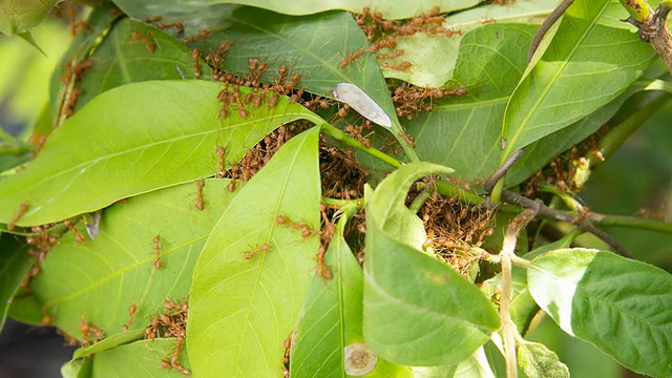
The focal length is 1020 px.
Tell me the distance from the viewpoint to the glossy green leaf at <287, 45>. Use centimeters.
27.9 centimeters

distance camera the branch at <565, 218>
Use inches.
11.1 inches

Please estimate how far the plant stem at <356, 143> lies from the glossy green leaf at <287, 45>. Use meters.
0.038 meters

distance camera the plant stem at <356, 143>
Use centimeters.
26.0 centimeters

